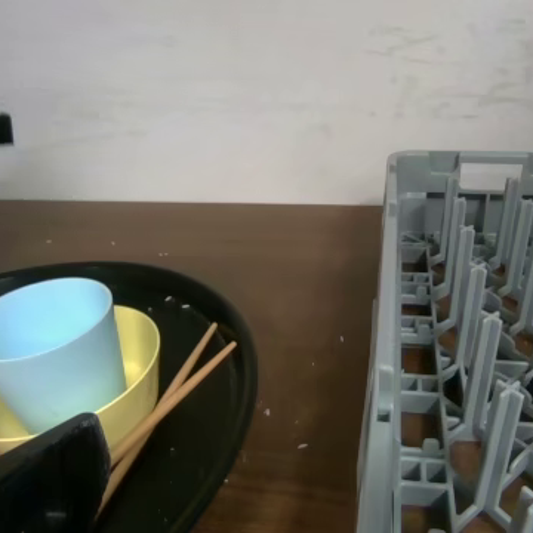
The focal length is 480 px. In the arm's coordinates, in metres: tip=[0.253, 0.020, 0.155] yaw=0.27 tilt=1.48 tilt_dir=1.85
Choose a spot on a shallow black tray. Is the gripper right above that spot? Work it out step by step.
Shallow black tray: at (179, 471)
Going straight down, the gripper lands: below the image
Gap right in the image ~ -0.095 m
Gap up in the image ~ 0.117 m
Image right, in the arm's axes = (cos(yaw), sin(yaw)) = (cos(0.27), sin(0.27)) = (0.964, 0.267)
Image up, in the arm's axes = (-sin(yaw), cos(yaw)) = (-0.267, 0.964)
Move = gap right * image right + gap up * image up = -0.095 * (0.964, 0.267) + 0.117 * (-0.267, 0.964) = (-0.123, 0.087) m
Target = tip + move = (0.253, 0.020) + (-0.123, 0.087) = (0.130, 0.107) m
Length of the move = sqrt((-0.123)**2 + 0.087**2) = 0.151 m
Lined up (within 0.02 m)? 0.151 >= 0.02, so no
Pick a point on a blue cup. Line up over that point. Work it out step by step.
Blue cup: at (55, 367)
Going straight down, the gripper lands: below the image
Gap right in the image ~ -0.146 m
Gap up in the image ~ 0.120 m
Image right, in the arm's axes = (cos(yaw), sin(yaw)) = (cos(0.27), sin(0.27)) = (0.964, 0.267)
Image up, in the arm's axes = (-sin(yaw), cos(yaw)) = (-0.267, 0.964)
Move = gap right * image right + gap up * image up = -0.146 * (0.964, 0.267) + 0.120 * (-0.267, 0.964) = (-0.173, 0.077) m
Target = tip + move = (0.253, 0.020) + (-0.173, 0.077) = (0.080, 0.097) m
Length of the move = sqrt((-0.173)**2 + 0.077**2) = 0.189 m
Already lined up (within 0.02 m)? 0.189 >= 0.02, so no
